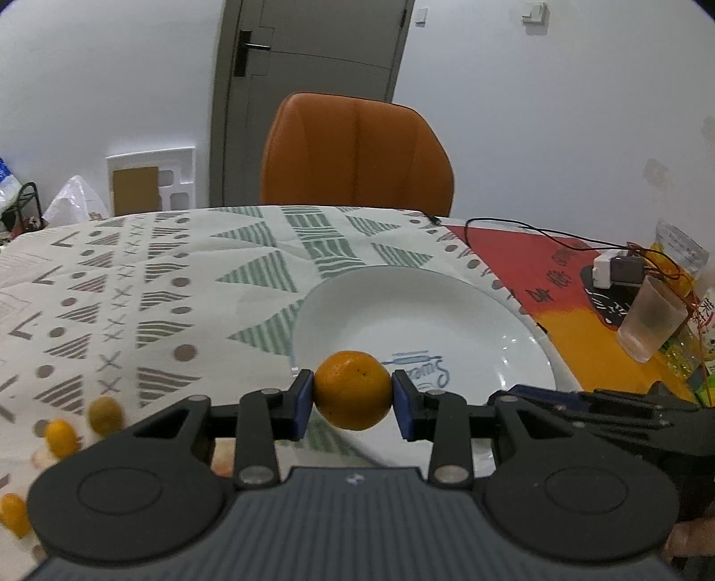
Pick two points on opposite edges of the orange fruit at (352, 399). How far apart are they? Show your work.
True span: about 3.4 cm
Edge pixels: (351, 429), (354, 351)
Apparent span = sqrt((354 - 351)^2 + (429 - 351)^2) = 78 px
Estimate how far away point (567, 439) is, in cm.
6.3
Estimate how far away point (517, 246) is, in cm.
52.5
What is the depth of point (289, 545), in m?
0.04
